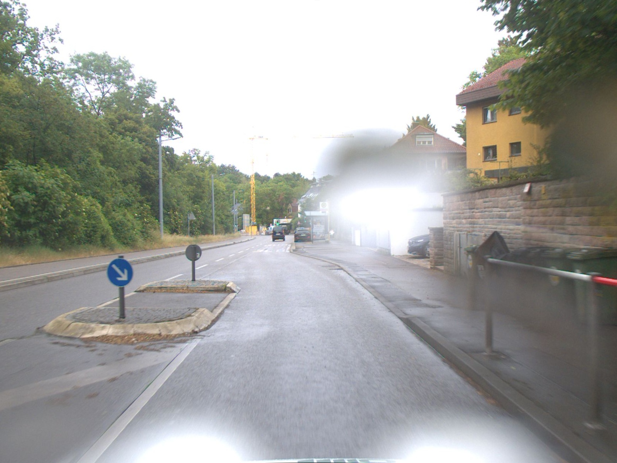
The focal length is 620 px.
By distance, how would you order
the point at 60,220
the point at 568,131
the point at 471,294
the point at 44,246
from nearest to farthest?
the point at 568,131, the point at 471,294, the point at 44,246, the point at 60,220

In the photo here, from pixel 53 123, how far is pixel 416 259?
2538 cm

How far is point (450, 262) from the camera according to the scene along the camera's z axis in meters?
19.3

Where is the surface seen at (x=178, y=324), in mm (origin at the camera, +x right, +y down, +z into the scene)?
(-1900, 1295, 9147)

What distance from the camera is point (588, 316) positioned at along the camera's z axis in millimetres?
9048

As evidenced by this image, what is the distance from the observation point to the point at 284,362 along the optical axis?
23.2 ft

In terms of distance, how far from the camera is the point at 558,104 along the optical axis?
978cm

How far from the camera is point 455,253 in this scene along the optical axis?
1860cm

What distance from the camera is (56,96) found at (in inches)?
1427

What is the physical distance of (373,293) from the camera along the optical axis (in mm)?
14812

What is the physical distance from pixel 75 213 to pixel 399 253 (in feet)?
52.0

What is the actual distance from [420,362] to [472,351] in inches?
23.9

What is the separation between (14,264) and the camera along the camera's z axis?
22614 millimetres

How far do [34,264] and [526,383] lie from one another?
71.2ft

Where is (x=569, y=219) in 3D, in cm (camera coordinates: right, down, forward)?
(465, -20, 1105)

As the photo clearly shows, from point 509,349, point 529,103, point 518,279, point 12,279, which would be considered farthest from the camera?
point 12,279

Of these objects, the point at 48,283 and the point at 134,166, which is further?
the point at 134,166

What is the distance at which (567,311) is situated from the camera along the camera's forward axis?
9.82 m

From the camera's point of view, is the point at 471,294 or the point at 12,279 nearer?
the point at 471,294

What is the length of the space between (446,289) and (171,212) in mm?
50263

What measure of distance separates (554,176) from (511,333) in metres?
2.68

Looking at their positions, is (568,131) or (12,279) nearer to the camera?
(568,131)

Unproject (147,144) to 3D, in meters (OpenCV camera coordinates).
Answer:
(-15.65, -8.07, 60.47)
